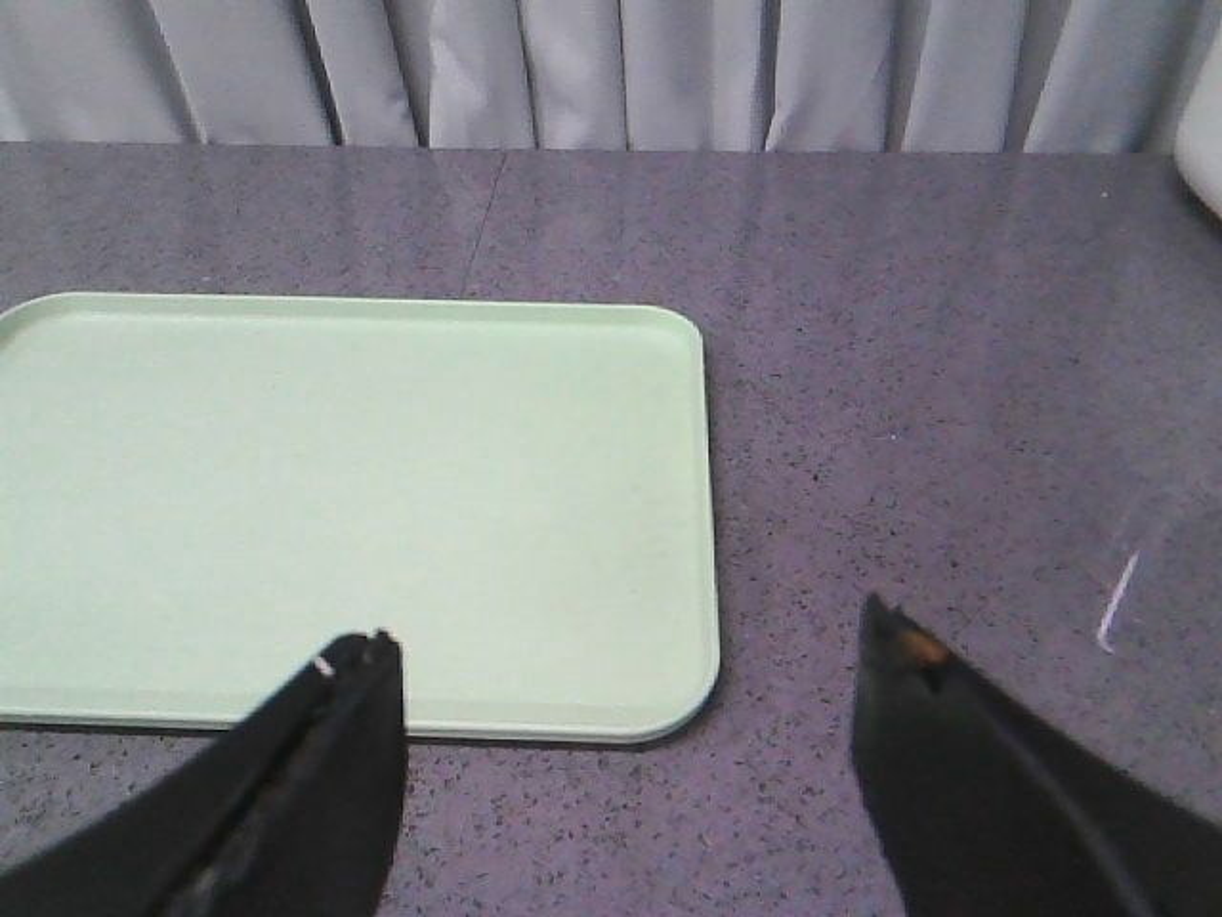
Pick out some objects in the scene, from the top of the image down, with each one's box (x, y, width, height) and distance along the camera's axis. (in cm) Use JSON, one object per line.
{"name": "gray curtain", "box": [0, 0, 1222, 153], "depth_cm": 65.9}
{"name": "light green tray", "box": [0, 292, 718, 449], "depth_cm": 41.2}

